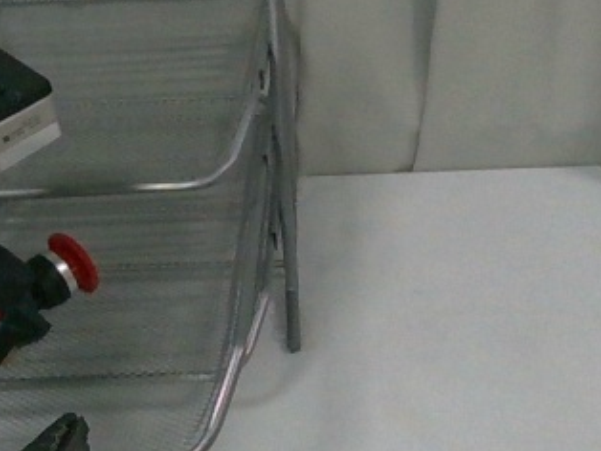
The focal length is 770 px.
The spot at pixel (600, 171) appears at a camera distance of 30 in.
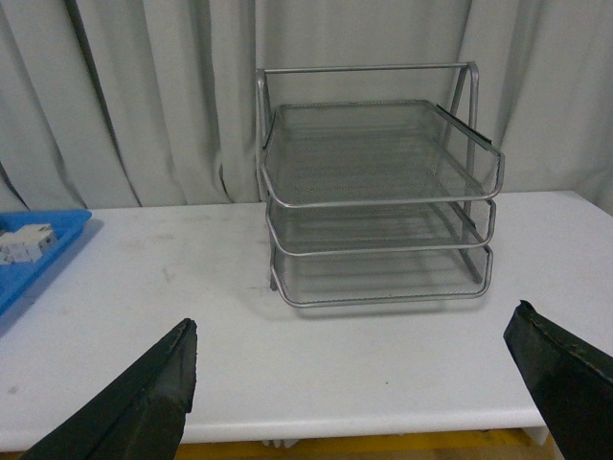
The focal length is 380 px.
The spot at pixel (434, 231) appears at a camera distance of 25 in.
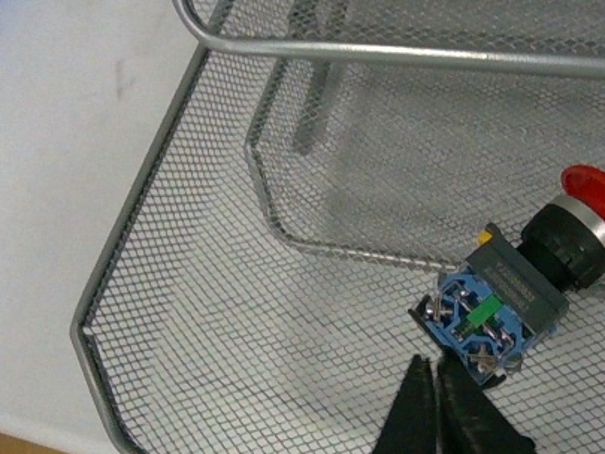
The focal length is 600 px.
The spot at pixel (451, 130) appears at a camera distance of 14 in.
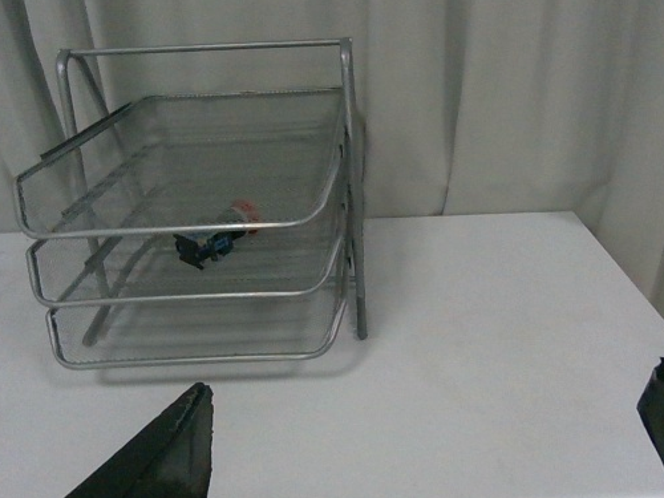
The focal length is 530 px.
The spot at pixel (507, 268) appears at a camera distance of 25 in.
